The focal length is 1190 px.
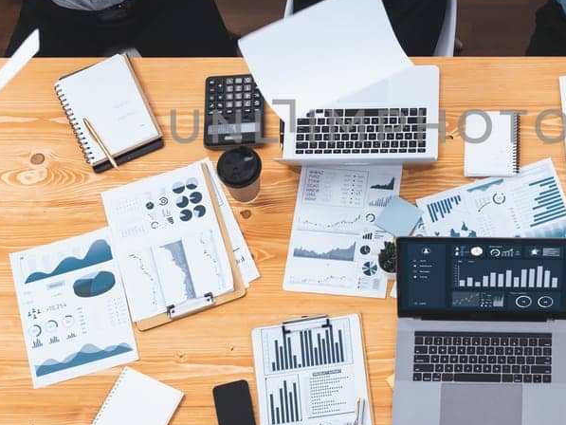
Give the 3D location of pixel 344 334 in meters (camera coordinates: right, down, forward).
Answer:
(0.11, 0.21, 2.11)

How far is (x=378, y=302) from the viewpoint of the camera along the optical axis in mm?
2130

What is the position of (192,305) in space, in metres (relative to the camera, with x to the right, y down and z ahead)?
(-0.16, 0.16, 2.16)

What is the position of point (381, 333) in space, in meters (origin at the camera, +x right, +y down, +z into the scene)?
(0.17, 0.21, 2.11)

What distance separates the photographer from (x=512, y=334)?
2.06 meters

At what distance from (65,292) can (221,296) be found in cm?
28

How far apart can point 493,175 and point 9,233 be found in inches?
35.5

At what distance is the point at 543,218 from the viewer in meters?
2.14

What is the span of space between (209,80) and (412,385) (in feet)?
2.34

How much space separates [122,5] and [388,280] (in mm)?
1003

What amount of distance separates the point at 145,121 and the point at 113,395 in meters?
0.52

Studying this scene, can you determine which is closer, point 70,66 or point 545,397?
point 545,397

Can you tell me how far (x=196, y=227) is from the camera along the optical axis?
2.22 meters

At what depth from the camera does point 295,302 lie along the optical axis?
7.05 feet

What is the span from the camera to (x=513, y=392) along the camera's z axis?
203 centimetres

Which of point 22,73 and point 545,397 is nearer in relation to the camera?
point 545,397

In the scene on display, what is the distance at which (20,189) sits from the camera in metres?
2.29

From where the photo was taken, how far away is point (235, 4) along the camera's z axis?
3.36 metres

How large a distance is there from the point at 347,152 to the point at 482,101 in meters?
0.29

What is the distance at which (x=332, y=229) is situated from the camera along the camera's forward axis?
2.19m
